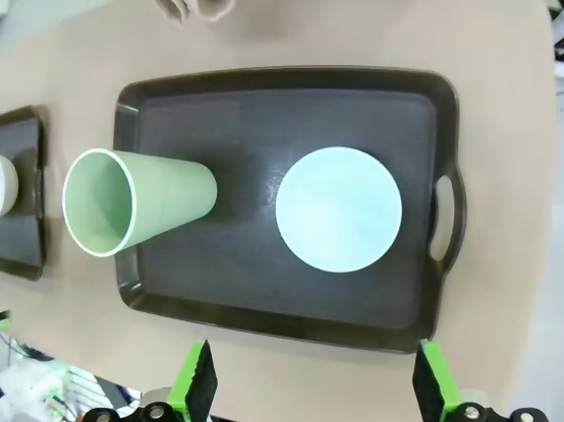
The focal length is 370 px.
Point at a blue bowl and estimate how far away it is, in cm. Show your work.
Location: (339, 208)
Edge pixels: (339, 146), (339, 272)
Apparent span = 272 - 146 = 126 px
True span ≈ 11.2 cm
Distance from the camera = focal length × true span / apparent span = 370 × 11.2 / 126 = 32.9 cm
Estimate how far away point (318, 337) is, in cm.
39.2
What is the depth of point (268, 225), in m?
0.40
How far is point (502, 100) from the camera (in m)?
0.32
